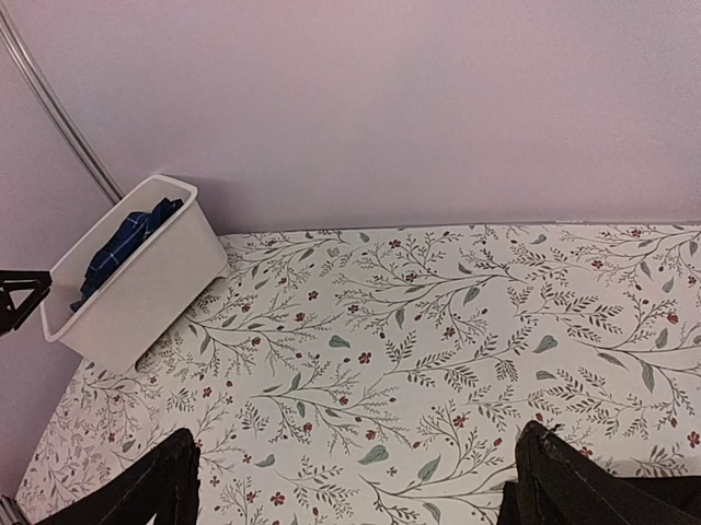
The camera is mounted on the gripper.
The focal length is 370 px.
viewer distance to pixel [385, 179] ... 54.9 centimetres
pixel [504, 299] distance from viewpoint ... 43.8 centimetres
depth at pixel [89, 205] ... 70.7 centimetres
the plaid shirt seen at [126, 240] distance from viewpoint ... 59.1 centimetres
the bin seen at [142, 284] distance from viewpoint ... 50.6 centimetres
